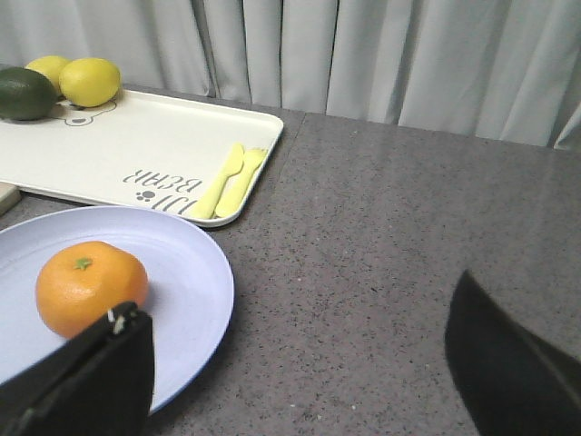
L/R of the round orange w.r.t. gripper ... Left
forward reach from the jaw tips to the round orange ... 17.4 centimetres
